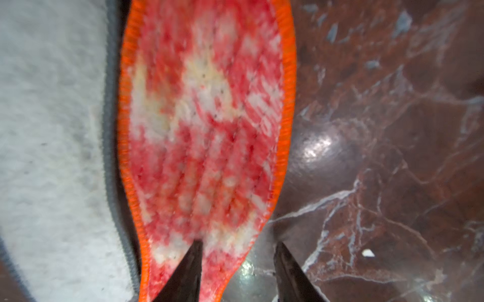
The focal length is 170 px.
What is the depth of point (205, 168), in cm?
7.5
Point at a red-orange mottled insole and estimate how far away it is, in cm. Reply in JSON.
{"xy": [205, 70], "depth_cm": 5.9}
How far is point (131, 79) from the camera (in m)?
0.062
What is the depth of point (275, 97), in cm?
6.2
